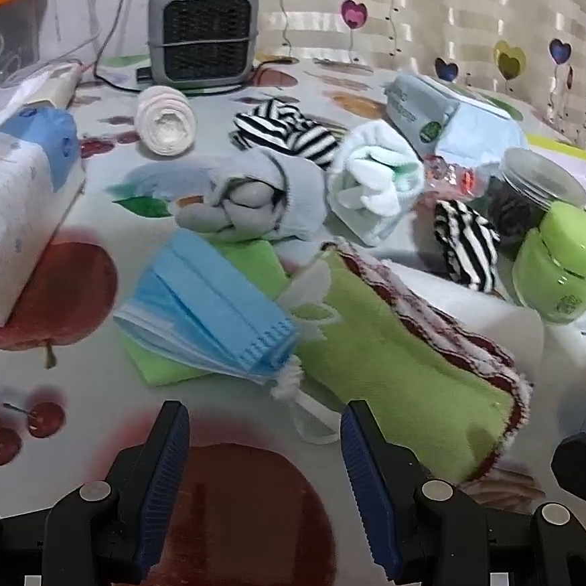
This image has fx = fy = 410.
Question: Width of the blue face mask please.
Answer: About 4.2 centimeters.

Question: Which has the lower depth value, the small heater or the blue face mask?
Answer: The blue face mask.

